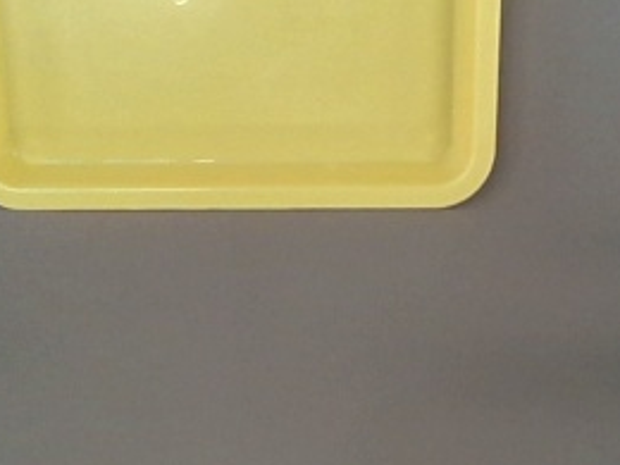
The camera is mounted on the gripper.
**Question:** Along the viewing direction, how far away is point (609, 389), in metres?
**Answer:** Roughly 0.631 metres.

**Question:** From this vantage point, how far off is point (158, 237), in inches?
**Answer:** Roughly 24.4 inches.

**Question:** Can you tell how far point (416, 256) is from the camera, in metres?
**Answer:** Roughly 0.614 metres.

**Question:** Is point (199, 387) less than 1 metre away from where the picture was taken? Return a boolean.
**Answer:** True

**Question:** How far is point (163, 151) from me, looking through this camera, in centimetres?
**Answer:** Roughly 60.7 centimetres.

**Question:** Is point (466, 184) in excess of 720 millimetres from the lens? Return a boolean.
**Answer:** False

